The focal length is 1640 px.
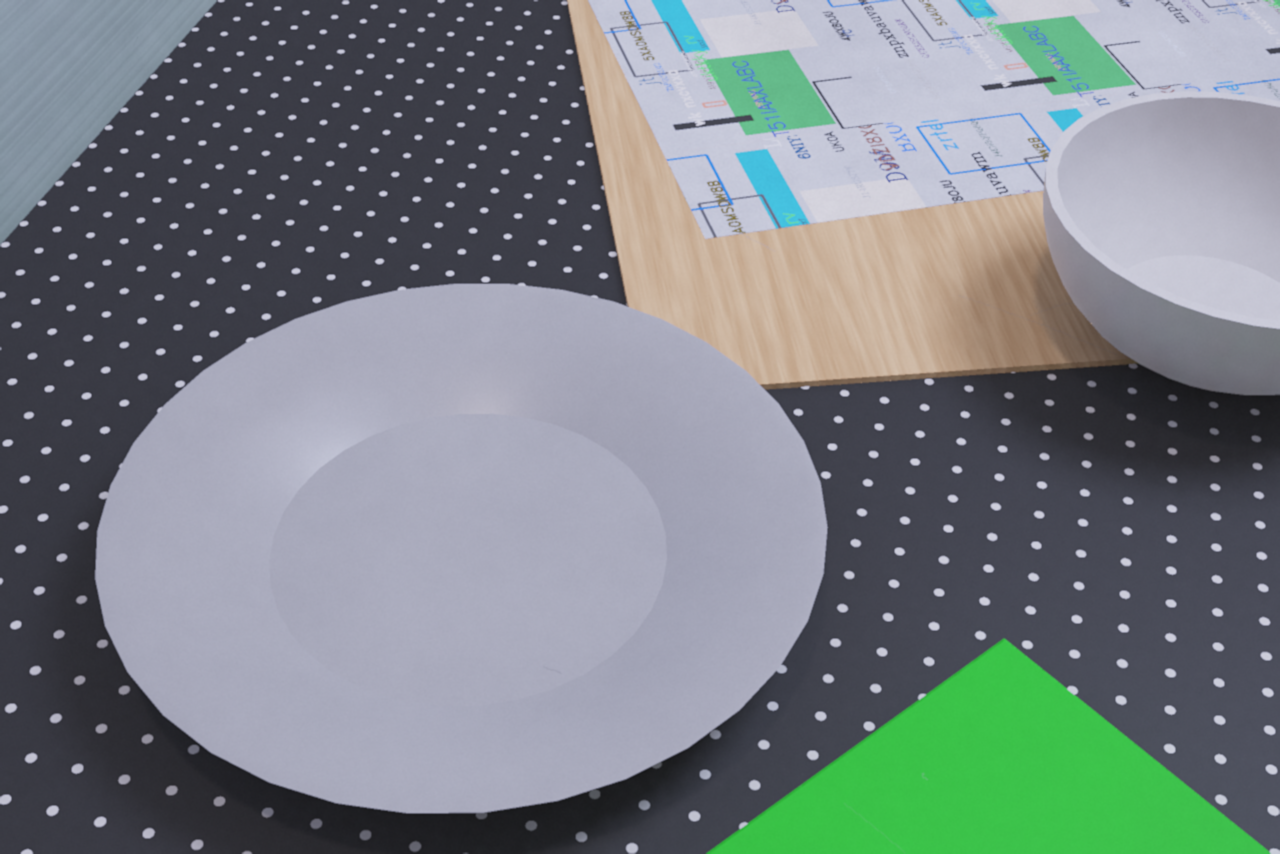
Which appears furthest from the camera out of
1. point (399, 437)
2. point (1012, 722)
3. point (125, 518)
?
point (399, 437)

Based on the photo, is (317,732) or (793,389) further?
(793,389)

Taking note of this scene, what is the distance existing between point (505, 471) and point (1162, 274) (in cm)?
19.5

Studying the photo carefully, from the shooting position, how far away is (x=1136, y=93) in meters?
0.531

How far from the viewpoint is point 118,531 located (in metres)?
0.358

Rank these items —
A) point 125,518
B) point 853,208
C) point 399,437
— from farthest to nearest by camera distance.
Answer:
point 853,208
point 399,437
point 125,518

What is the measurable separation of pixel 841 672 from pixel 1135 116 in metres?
0.189

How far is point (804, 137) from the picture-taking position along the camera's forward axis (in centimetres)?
50.8

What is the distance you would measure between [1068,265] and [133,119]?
0.288 metres

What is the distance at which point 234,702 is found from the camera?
32.9 cm

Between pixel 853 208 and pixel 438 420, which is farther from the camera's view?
pixel 853 208

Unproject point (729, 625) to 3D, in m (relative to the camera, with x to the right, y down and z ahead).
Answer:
(0.019, 0.042, 0.348)

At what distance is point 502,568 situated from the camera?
37.0 centimetres

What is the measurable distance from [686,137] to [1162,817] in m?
0.269

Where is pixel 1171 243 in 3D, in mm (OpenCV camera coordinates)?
(149, -51, 461)

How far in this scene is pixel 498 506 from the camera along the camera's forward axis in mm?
384

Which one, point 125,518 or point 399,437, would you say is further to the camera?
point 399,437

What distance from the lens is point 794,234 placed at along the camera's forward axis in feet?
1.546

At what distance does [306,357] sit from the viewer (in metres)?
0.405

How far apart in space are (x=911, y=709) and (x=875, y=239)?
182 millimetres

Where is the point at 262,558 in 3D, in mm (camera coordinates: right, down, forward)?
(-85, 30, 369)

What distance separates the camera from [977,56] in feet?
1.791

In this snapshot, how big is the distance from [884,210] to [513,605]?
18.6cm
